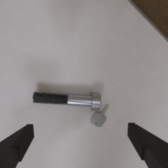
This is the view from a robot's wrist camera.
**Question:** Is the distance from the camera to the bolt at <69, 99> greater than the distance to the spot at pixel <76, 161>?
**Answer:** no

**Question:** Is the distance from the camera to the spot at pixel <89, 84> greater than the distance to the spot at pixel <160, 33>?
**Answer:** no

**Question:** Is the distance from the camera to the spot at pixel <33, 23> greater than the distance to the spot at pixel <106, 151>?
**Answer:** no

**Question:** How far away from the viewer does the key at <99, 117> sit (cm)?
**Answer:** 27.8

**Question:** Between the bolt at <69, 99> and the spot at pixel <69, 42>, what's the distance (cm)?
**Answer:** 9.5

**Question:** How far back from the lens is the spot at pixel <69, 42> (cm)?
**Answer:** 25.2

**Question:** Tell me the distance between the key at <99, 117> and the spot at pixel <76, 161>. (in cm)
**Answer:** 10.3

**Question:** In this photo, does the spot at pixel <49, 123> lie less than 70 centimetres from the point the shot was taken from?
**Answer:** yes

